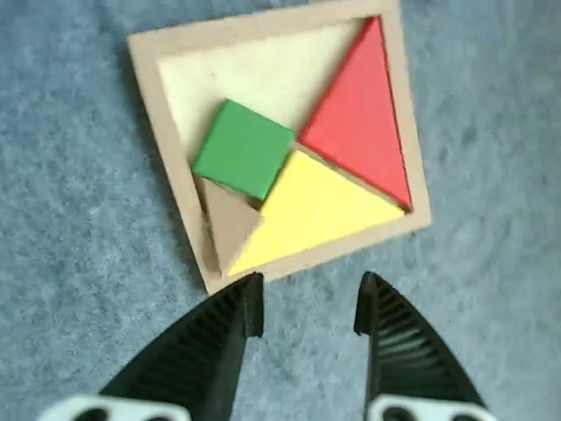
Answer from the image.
Q: Depth estimate for the pale square wooden tray at (156, 87), please. (in inches) Return JSON.
A: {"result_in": 6.3}
Q: Depth to the spot at (181, 93), please. (in inches) Return JSON.
A: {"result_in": 6.6}
Q: Depth of the spot at (220, 148) from the viewer (inches)? Return JSON.
A: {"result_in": 6.6}
Q: Along the viewing direction, how far away is the spot at (4, 314) (inches)? Return JSON.
A: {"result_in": 6.6}
Q: Depth estimate for the spot at (168, 167), please. (in inches) Return JSON.
A: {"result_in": 6.5}
Q: Looking at this photo, what's the depth of the spot at (39, 200) (inches)? Return JSON.
A: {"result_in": 6.4}
Q: Is the spot at (79, 23) out past 10 in from the camera? Return JSON.
A: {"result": false}
